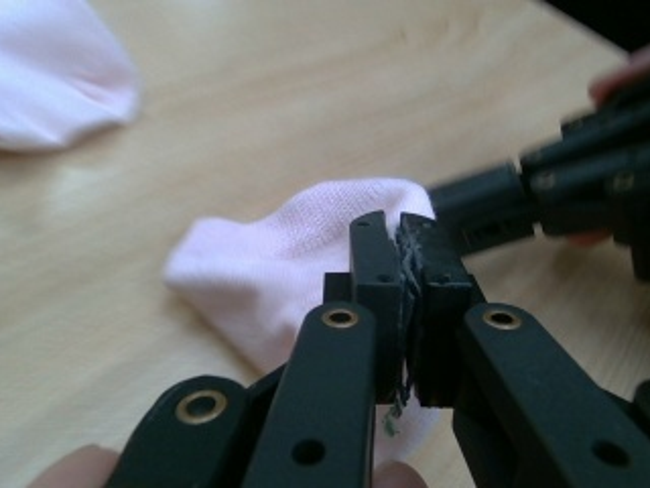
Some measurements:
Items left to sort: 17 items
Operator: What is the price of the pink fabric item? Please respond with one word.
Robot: Unknown
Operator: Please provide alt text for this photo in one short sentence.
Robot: Black grippers are positioned at a pale pink fabric item on a light wooden surface.
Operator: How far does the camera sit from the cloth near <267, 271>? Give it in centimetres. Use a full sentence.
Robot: The depth of the cloth near <267, 271> is 11.6 centimetres.
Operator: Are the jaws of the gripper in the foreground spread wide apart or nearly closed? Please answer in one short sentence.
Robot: The jaws of the foreground gripper are nearly closed.
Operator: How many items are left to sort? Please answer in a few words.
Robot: 17 items
